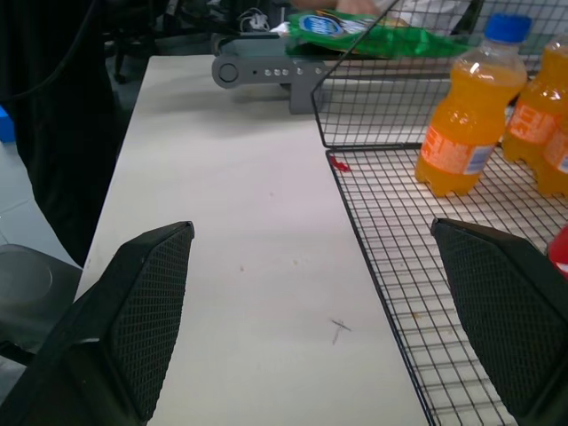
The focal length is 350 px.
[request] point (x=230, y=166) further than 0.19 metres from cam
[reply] Yep
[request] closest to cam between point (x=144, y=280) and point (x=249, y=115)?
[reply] point (x=144, y=280)
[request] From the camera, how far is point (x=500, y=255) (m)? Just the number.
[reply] 0.073
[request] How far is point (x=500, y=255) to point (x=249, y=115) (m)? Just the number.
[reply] 0.423
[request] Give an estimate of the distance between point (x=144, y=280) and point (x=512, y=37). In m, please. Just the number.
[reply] 0.313
